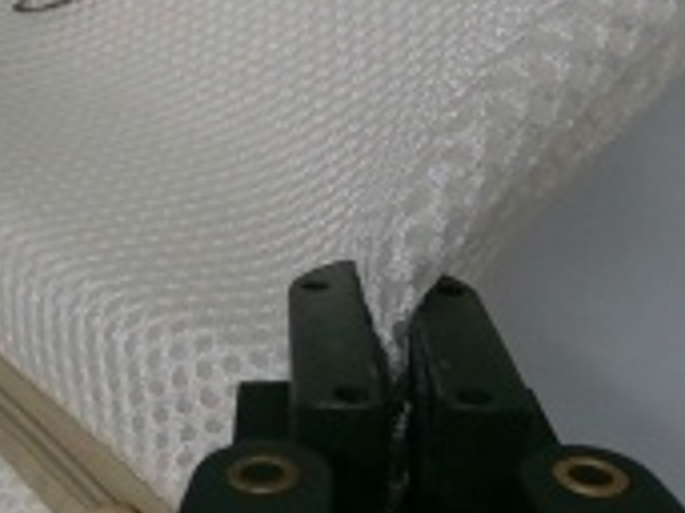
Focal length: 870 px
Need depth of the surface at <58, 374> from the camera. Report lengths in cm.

15 centimeters

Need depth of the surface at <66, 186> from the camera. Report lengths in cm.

18 centimeters

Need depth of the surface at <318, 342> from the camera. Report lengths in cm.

9 centimeters

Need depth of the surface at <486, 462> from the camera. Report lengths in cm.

8 centimeters

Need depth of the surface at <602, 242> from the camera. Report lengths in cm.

16 centimeters

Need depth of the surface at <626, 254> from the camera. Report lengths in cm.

16 centimeters

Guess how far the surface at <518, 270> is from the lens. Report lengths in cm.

16 centimeters

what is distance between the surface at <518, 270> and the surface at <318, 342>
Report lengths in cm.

8 centimeters

